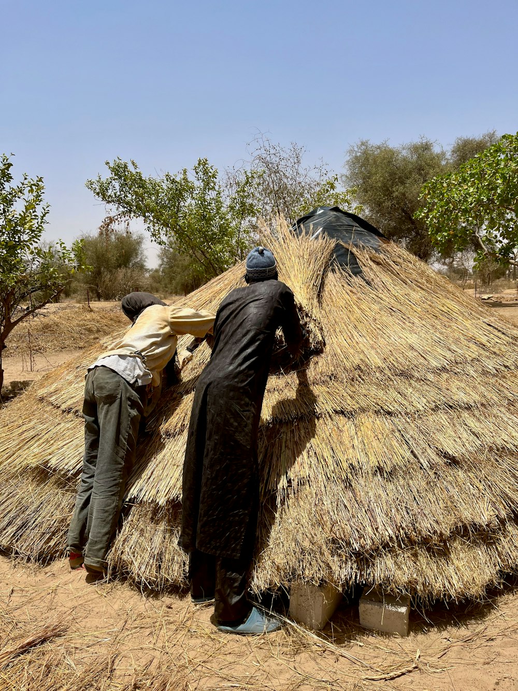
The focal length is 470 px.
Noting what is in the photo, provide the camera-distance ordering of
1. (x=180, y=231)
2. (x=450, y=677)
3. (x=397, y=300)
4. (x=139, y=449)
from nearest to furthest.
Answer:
(x=450, y=677) < (x=139, y=449) < (x=397, y=300) < (x=180, y=231)

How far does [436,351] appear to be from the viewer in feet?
11.8

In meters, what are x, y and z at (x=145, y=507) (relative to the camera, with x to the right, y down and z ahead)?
(-0.71, 1.01, 2.94)

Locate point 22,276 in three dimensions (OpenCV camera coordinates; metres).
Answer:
(-3.25, -0.95, 6.50)

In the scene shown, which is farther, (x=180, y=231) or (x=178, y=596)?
(x=180, y=231)

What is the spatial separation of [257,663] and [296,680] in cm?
22

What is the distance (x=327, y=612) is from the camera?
2566 mm

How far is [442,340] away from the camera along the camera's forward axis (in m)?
3.72

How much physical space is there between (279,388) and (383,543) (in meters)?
1.23

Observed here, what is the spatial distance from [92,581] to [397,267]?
3577 mm

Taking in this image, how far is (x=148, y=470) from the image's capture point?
306 centimetres

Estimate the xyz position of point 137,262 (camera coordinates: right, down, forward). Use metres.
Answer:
(-6.72, -4.62, 26.22)

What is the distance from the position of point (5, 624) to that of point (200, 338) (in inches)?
84.9

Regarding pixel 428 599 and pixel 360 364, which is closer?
pixel 428 599

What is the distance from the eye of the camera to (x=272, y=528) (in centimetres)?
264

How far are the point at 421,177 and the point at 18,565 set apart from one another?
21.4 meters

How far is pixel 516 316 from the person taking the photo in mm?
14211

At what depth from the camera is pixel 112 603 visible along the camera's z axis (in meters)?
2.82

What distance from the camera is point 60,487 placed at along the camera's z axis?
11.2ft

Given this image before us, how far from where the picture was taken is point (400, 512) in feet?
8.43

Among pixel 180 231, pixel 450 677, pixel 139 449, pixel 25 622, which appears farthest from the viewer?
pixel 180 231

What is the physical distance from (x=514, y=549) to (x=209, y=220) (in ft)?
26.6

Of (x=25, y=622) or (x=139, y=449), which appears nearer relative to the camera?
(x=25, y=622)
